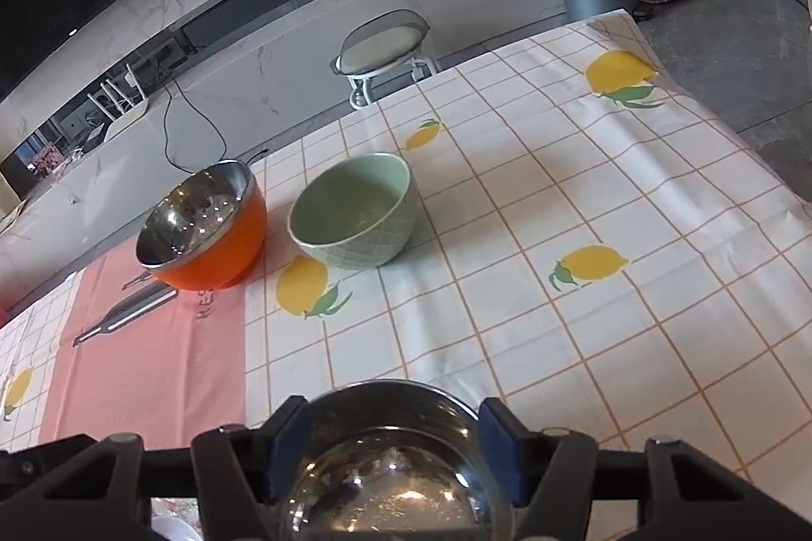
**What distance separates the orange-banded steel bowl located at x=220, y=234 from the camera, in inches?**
14.2

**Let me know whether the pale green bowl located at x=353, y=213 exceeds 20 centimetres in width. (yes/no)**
no

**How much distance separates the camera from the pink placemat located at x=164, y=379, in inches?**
15.0

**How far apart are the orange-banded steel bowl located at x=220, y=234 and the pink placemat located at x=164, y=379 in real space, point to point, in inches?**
5.2

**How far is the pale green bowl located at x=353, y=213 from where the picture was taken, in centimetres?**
38.5

